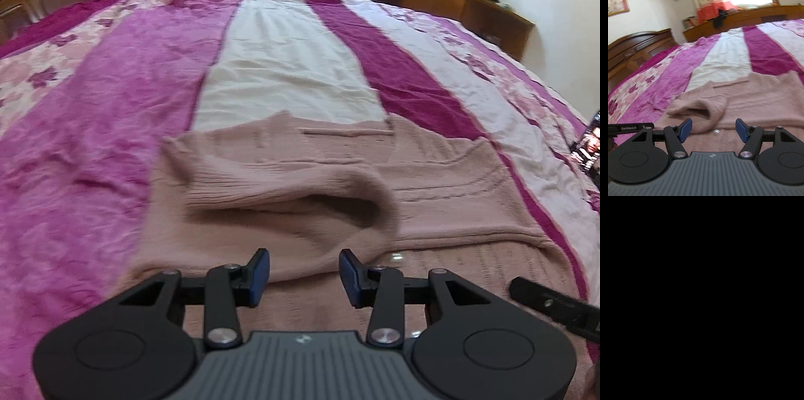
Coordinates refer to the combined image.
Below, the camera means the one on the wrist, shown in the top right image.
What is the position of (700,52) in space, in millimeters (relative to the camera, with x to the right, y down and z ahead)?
(-52, -381, 899)

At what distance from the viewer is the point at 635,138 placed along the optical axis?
0.227 feet

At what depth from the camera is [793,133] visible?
5.94 inches

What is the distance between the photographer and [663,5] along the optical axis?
1684mm

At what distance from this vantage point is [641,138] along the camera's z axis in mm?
74

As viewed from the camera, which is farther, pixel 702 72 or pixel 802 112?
pixel 702 72

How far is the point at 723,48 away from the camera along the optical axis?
73.3 centimetres

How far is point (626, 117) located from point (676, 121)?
1.380 feet

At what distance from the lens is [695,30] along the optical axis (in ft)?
7.257

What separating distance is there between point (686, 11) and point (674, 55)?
6.492ft

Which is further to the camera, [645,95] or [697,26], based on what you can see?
[697,26]

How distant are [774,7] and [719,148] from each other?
8.521 ft

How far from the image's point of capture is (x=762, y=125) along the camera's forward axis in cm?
19.7

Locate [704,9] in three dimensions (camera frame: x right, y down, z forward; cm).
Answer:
(-7.6, -195.8, 194.3)

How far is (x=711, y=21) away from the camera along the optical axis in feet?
6.483

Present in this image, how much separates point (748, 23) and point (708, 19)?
0.861m

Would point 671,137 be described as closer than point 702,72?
Yes
